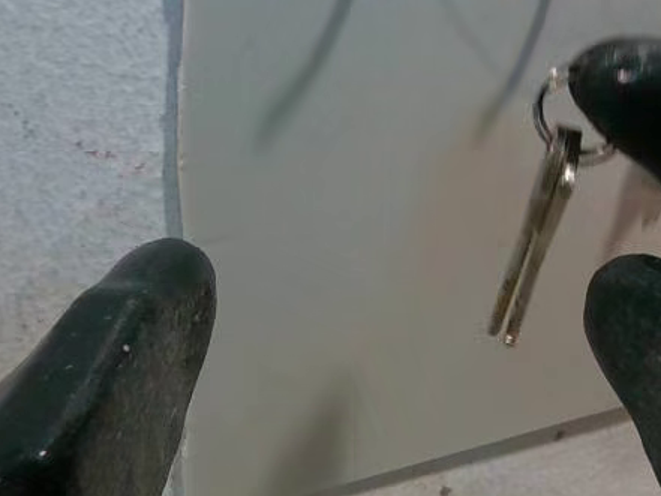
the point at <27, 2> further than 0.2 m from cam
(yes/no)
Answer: No
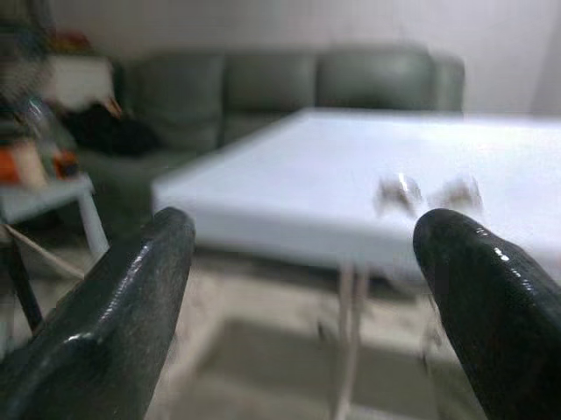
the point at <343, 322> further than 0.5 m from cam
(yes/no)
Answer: Yes
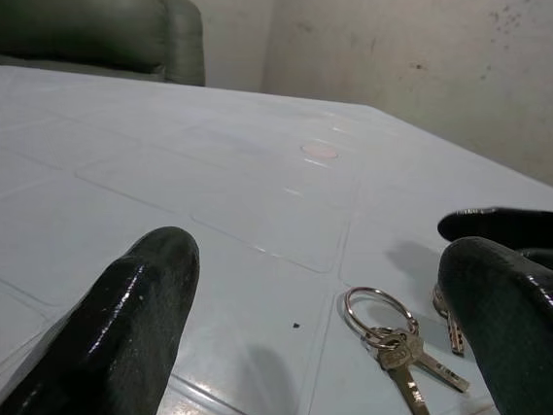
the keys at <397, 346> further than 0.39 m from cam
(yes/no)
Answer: No
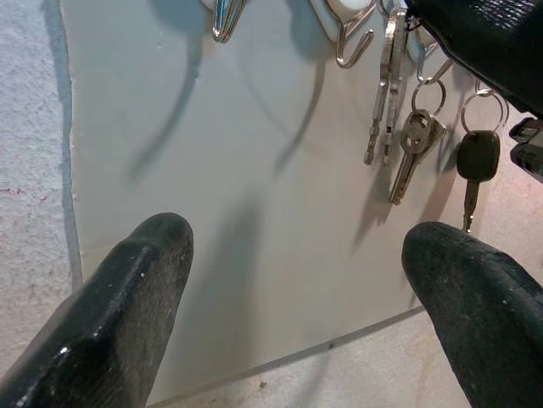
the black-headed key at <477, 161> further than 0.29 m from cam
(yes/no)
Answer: No
